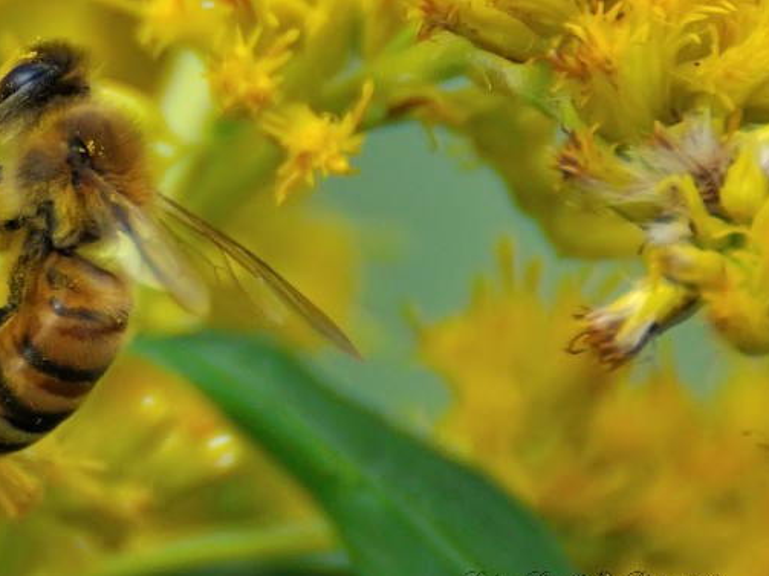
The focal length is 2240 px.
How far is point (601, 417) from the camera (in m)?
0.078
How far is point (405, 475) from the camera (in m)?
0.070
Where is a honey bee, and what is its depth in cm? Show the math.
Location: (52, 266)
Edge pixels: (16, 449), (84, 60)
Span in the image = √((84 - 16)² + (449 - 60)²) = 395 px
Real span ≈ 1.2 cm
Distance = focal length · real span / span in the image = 2240 · 1.2 / 395 = 6.8 cm
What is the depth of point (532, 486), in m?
0.077
